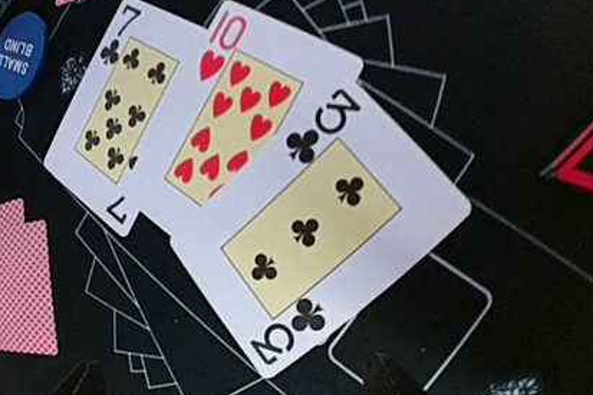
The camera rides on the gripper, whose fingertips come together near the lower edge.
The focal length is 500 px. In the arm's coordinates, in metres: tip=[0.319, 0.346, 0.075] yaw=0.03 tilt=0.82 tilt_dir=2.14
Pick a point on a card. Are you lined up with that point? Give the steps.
Card: at (145, 61)
Spot straight below the gripper: (329, 336)
Offset right in the image ≈ -0.074 m
Offset up in the image ≈ 0.106 m
Image right, in the arm's axes = (cos(yaw), sin(yaw)) = (cos(0.03), sin(0.03)) = (1.000, 0.030)
Image up, in the arm's axes = (-sin(yaw), cos(yaw)) = (-0.030, 1.000)
Move = offset right · image right + offset up · image up = -0.074 · (1.000, 0.030) + 0.106 · (-0.030, 1.000) = (-0.077, 0.104) m
Target = tip + move = (0.319, 0.346) + (-0.077, 0.104) = (0.242, 0.450) m
Length of the move = √((-0.077)² + 0.104²) = 0.129 m
Lined up (within 0.02 m)? 0.129 ≥ 0.02, so no
